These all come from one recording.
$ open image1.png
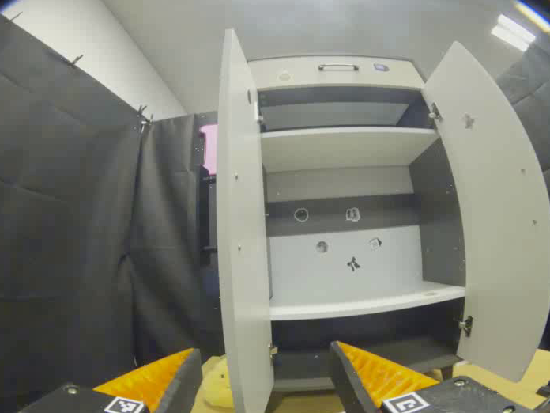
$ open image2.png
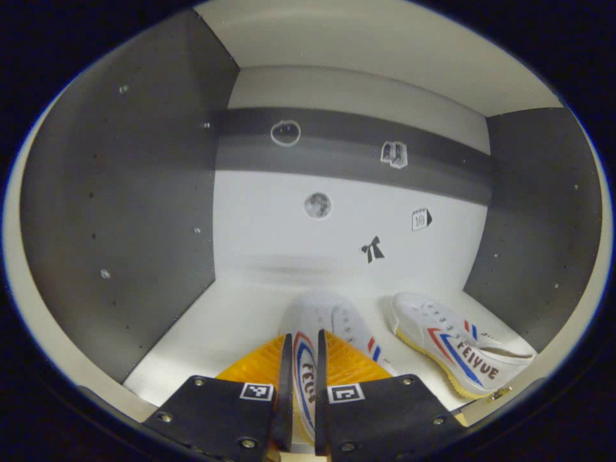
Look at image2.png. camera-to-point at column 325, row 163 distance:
27.8 cm.
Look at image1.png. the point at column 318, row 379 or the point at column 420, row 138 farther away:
The point at column 420, row 138.
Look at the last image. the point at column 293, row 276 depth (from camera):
32.7 cm.
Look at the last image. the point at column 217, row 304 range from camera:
25.1 cm.
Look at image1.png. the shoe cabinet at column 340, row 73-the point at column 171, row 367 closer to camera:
The point at column 171, row 367.
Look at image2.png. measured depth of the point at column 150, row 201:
14.1 cm.
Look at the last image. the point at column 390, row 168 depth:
28.2 cm.
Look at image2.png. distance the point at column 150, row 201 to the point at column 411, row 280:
41.7 cm.
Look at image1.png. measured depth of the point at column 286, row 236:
77.3 cm.
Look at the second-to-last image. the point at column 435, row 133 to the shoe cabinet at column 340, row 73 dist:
31.3 cm.
